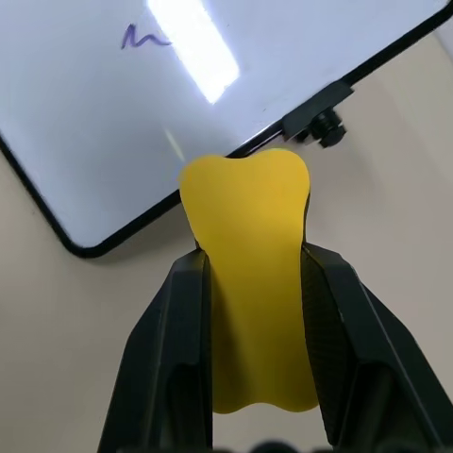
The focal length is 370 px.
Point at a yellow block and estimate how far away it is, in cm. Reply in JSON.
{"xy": [243, 203], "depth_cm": 9.9}
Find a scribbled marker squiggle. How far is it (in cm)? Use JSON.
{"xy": [130, 33], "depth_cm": 15.4}
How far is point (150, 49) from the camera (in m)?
0.155
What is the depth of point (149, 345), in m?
0.065
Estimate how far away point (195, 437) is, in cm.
6.7
